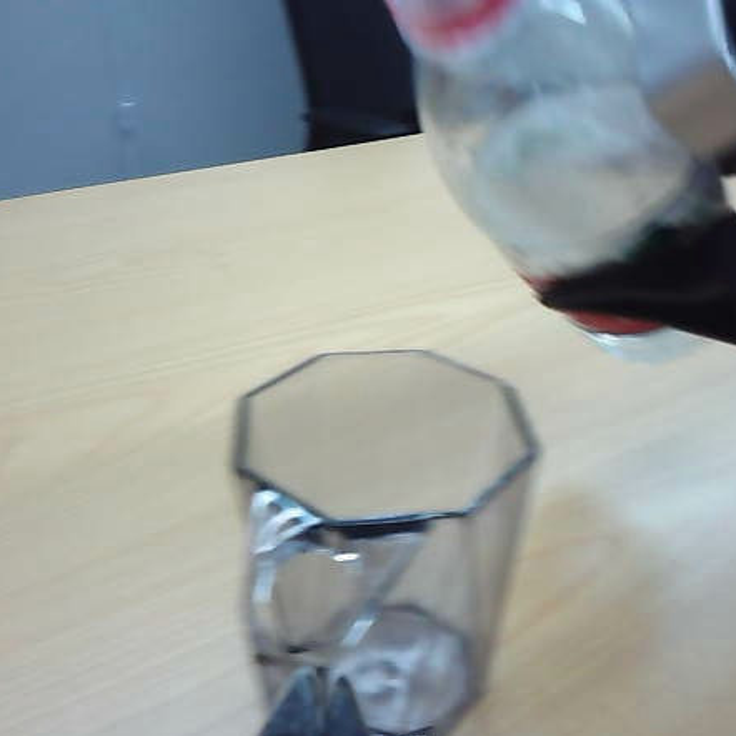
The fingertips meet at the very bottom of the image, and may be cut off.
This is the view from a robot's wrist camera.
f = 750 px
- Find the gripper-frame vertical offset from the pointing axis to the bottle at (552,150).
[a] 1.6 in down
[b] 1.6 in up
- b
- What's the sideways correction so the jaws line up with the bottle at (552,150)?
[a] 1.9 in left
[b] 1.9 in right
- b
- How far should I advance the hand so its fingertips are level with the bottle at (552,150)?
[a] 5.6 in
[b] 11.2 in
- a
